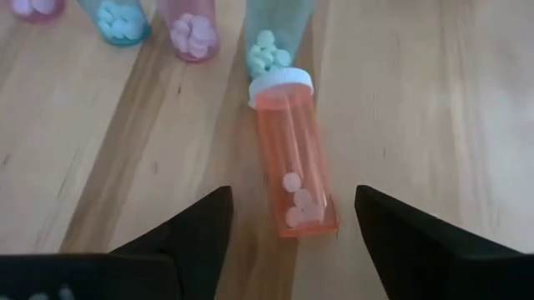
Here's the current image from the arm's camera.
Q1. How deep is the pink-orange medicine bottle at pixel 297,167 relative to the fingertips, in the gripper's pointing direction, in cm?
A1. 1.0cm forward.

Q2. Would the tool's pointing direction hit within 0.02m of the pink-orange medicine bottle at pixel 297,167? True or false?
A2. True.

